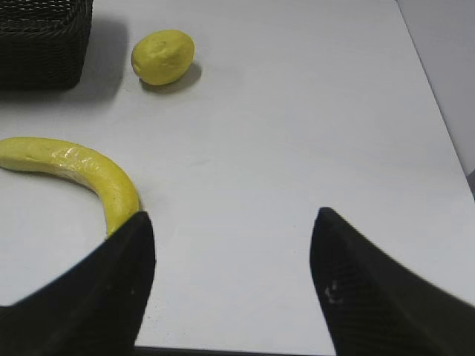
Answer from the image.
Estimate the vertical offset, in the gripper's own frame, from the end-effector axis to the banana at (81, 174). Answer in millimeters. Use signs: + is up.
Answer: -89
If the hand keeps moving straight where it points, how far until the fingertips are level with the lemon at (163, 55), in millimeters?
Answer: 387
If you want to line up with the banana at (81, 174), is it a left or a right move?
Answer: left
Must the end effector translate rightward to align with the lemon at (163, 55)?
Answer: Nope.
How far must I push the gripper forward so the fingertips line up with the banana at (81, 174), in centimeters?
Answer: 23.8
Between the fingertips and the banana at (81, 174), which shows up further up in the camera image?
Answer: The banana at (81, 174).
